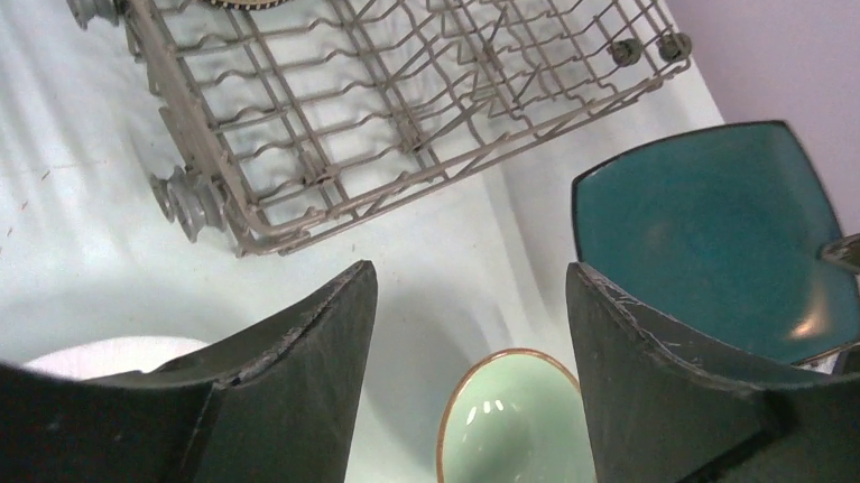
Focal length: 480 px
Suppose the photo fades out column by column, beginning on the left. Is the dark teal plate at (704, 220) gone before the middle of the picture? no
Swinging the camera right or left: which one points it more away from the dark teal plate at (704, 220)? left
